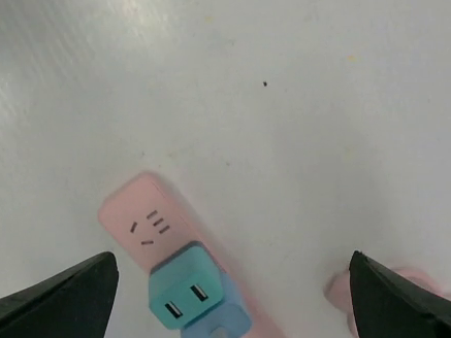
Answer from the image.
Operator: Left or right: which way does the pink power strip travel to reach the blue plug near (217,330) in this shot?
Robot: Right
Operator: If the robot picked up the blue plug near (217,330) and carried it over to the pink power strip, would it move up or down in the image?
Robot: Up
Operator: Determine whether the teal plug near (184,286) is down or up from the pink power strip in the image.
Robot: Down
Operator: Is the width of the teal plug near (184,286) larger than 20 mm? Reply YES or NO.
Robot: YES
